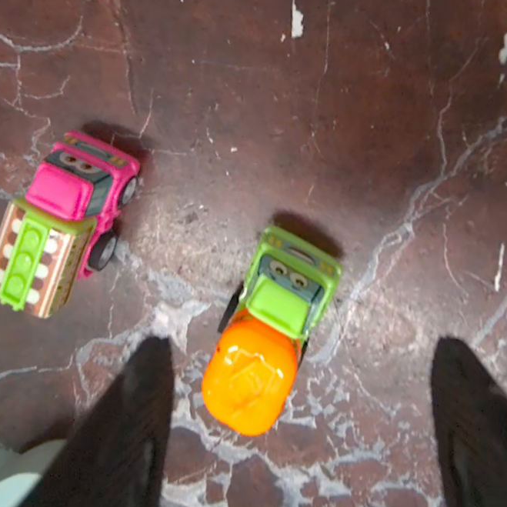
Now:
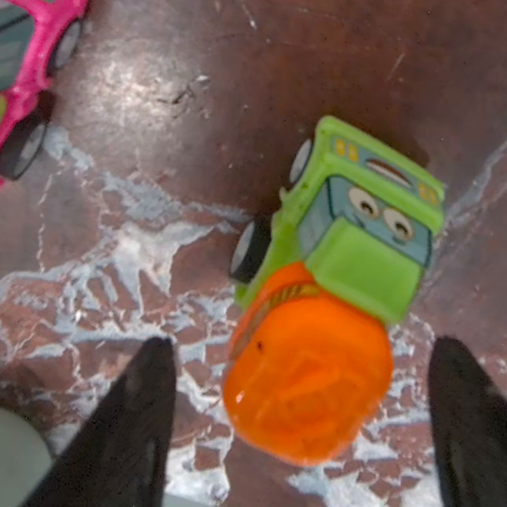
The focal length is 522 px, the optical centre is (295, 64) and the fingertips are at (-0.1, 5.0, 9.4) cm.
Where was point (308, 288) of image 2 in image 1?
[245, 317]
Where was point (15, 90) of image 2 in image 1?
[101, 215]
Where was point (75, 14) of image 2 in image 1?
[133, 173]
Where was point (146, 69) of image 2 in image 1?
[171, 203]
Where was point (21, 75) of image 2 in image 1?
[105, 206]
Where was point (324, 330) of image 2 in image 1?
[252, 338]
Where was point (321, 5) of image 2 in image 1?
[264, 160]
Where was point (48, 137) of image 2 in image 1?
[117, 247]
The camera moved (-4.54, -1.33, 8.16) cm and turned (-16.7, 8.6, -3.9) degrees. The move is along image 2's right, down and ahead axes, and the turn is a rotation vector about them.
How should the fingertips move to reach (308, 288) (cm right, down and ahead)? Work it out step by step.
In image 1: (245, 317)
Lens distortion: small
Corrected for the turn = (245, 317) rotated by (16.7, -8.6, 3.9) degrees = (161, 146)
Disparity in x = 161 - 308 = -147 px
Pixels from centre = 161 - 295 = -134 px
Depth = (focal length × move right - pixels from centre × move ahead) / disparity = (522 × (-4.54) - (-134) × 8.16) / (-147) = (-2369.88 - (-1093.44)) / (-147) = -1276.44 / (-147) = 8.7 cm
Right of the camera ≈ 0.2 cm
Down from the camera ≈ 3.5 cm
Offset = (right, down, depth) - fingertips = (0.2, 3.5, 8.7) - (-0.1, 5.0, 9.4) = (0.3, -1.5, -0.7) cm
Is that point where the fingertips would close? maybe
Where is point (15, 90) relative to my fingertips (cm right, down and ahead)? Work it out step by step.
In image 1: (101, 215)
Lens distortion: small, but non-square pixels can throw off triangulation
Estimated depth ≈ 9.2 cm
Right of the camera = (x - centre x) × depth / focal length = (15 - 295) × 9.2 / 522 = -4.9 cm
Down from the camera = (y - centre y) × depth / focal length = (90 - 64) × 9.2 / 522 = 0.5 cm
Offset = (right, down, depth) - fingertips = (-4.9, 0.5, 9.2) - (-0.1, 5.0, 9.4) = (-4.8, -4.5, -0.2) cm
Is that point where the fingertips would close? no
